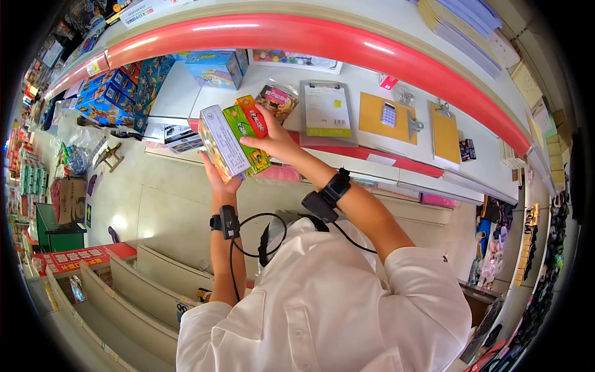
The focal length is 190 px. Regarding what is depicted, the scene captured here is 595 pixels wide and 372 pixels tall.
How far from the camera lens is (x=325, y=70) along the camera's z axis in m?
0.544

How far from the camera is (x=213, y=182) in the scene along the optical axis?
0.410 meters

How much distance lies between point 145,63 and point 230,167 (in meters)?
0.524

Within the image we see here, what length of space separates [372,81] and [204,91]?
22.31 inches

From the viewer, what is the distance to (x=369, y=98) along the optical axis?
55.1 centimetres

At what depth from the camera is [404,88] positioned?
1.732 feet

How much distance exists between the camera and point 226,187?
0.421 m

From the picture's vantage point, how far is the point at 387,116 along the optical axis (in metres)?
0.533

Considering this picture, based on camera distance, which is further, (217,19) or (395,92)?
(395,92)

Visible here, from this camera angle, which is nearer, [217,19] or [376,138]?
[217,19]

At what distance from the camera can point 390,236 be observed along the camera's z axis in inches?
10.85

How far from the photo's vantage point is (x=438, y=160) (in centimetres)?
53.2

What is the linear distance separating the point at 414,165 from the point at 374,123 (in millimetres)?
199

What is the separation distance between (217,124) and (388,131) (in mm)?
486

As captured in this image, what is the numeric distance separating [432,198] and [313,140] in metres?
1.317

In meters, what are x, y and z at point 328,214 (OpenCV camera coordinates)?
(0.062, 0.070, 0.349)

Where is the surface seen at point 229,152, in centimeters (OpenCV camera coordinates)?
(-12.0, -4.5, 33.3)

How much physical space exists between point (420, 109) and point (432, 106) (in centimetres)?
7.3

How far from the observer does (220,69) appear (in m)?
0.428

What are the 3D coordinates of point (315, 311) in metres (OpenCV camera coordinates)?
(0.024, 0.161, 0.186)
